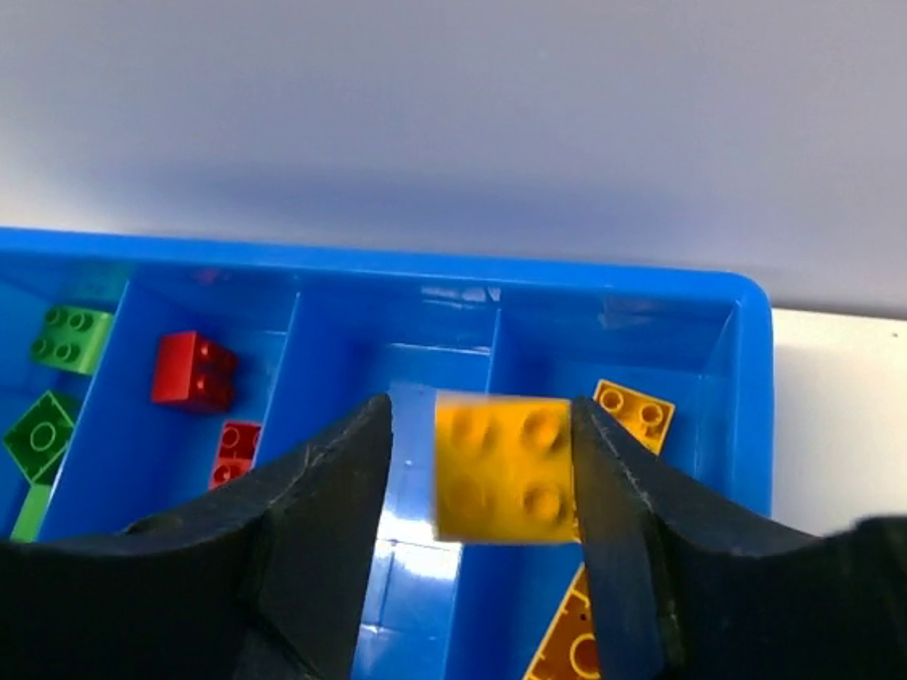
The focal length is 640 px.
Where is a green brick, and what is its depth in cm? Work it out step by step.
Position in the image: (74, 332)
Edge pixels: (61, 367), (78, 309)
Size in the image = √((78 - 61)² + (367 - 309)²) = 60 px
Actual size ≈ 3.0 cm
Depth = focal length · actual size / size in the image = 640 · 3.0 / 60 = 32.0 cm
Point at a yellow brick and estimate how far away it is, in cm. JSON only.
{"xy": [646, 416], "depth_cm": 25.3}
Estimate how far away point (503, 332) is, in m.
0.241
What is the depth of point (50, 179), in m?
0.300
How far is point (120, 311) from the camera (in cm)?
26.8
